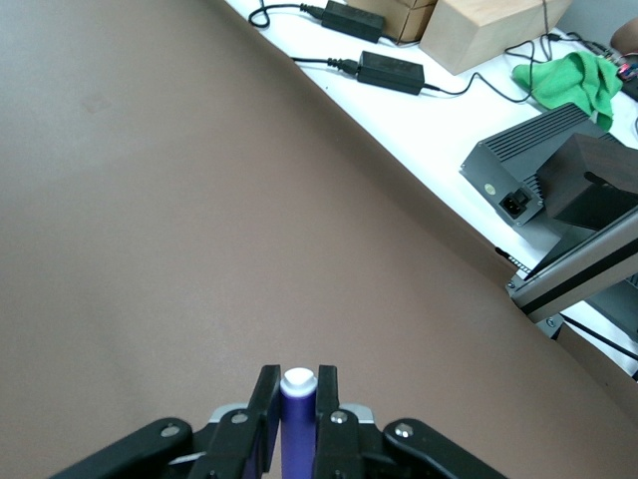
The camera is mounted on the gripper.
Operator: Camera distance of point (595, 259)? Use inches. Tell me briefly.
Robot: 13 inches.
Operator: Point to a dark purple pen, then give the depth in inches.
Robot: (295, 426), 6 inches
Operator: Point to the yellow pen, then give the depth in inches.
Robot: The camera can't see the yellow pen from here.
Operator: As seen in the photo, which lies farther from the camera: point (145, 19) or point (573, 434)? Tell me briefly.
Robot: Point (145, 19).
